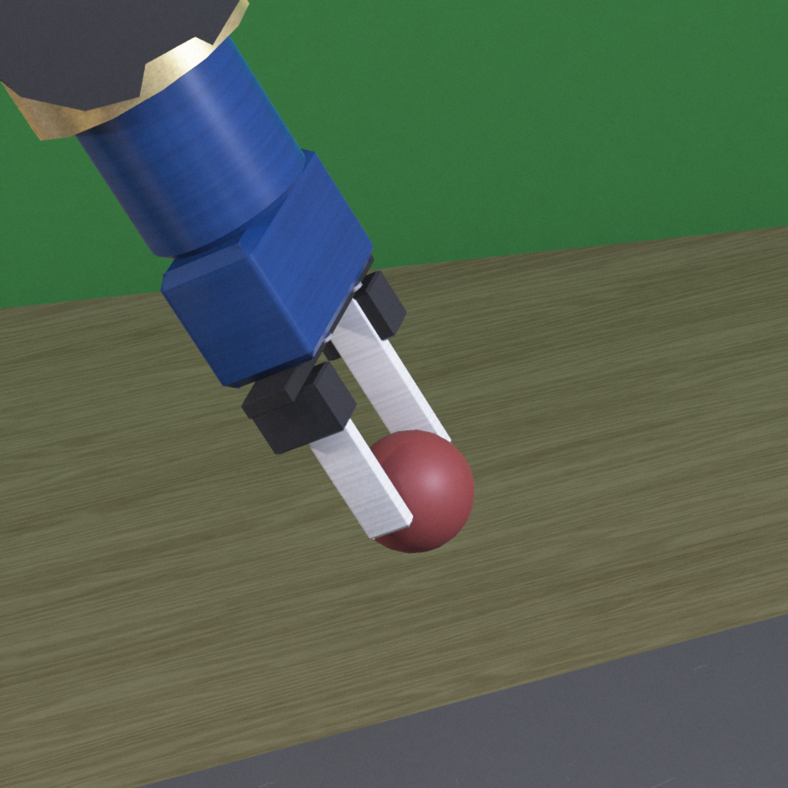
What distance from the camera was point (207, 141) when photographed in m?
1.186

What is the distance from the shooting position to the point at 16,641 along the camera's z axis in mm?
3292

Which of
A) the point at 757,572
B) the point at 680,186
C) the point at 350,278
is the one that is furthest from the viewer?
the point at 680,186

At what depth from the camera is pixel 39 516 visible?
3.482 metres

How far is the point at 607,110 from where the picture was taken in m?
3.893

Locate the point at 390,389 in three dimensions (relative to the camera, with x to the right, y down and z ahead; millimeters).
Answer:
(-1, -2, 1273)

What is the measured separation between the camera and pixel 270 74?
3.790m

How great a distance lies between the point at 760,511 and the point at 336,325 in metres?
2.271

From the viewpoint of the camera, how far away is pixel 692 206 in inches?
156.31

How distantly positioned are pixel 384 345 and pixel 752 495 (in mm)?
2269

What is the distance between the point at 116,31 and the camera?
45.34 inches

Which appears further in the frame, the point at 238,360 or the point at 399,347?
the point at 399,347

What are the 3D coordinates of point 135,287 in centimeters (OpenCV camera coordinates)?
(-27.4, -11.3, 387.5)

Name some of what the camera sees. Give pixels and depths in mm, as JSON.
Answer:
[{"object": "ball", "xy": [425, 488], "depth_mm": 1247}]

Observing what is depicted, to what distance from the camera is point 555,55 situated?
3848 mm

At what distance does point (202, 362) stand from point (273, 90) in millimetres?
297

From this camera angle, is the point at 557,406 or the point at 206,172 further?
the point at 557,406

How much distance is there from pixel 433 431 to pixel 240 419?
2370mm
